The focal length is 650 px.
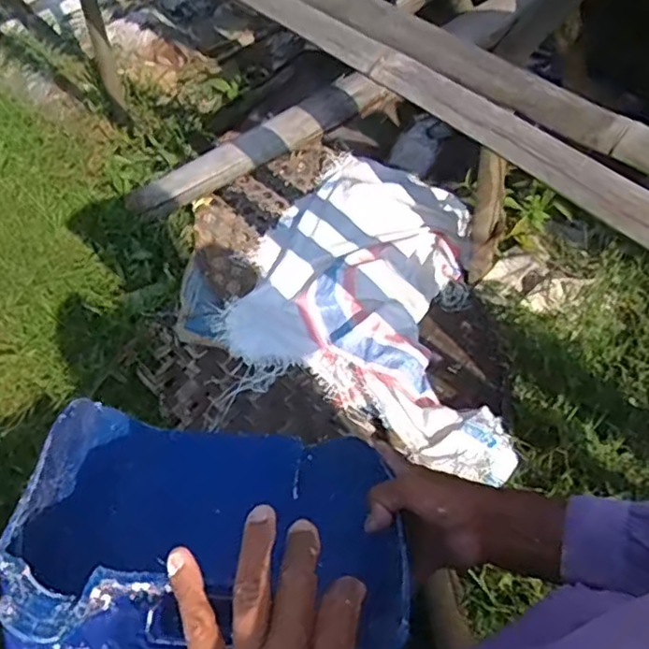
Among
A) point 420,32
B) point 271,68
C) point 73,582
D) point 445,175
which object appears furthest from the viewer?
point 271,68

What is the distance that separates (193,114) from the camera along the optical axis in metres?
1.799

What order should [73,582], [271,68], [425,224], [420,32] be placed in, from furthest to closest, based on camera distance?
1. [271,68]
2. [425,224]
3. [420,32]
4. [73,582]

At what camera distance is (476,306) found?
138.9 cm

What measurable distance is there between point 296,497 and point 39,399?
3.009 ft

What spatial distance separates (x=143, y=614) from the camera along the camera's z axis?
0.402 m

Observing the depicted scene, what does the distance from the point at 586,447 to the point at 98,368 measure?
0.940 metres

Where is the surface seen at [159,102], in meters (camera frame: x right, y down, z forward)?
(-0.478, -0.643, 1.882)

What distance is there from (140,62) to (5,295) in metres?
0.910

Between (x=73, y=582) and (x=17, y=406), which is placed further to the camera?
(x=17, y=406)

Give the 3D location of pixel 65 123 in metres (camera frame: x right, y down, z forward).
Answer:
(-0.708, -0.549, 1.780)

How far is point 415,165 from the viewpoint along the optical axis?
5.656ft

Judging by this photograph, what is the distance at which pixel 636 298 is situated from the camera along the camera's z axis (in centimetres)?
132.9

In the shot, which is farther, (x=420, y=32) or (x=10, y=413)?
(x=10, y=413)

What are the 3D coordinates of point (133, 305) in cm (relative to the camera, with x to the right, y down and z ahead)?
(-40.9, -4.1, 139.2)

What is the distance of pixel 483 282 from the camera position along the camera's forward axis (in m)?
1.376

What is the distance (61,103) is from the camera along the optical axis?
1.840m

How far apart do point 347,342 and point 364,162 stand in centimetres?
46.9

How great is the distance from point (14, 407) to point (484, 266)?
1.071m

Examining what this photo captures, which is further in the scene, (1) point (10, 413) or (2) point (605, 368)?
(1) point (10, 413)

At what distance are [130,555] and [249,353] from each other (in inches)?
29.59

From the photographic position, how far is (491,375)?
1.293 m

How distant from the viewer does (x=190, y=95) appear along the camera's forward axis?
186.8 cm
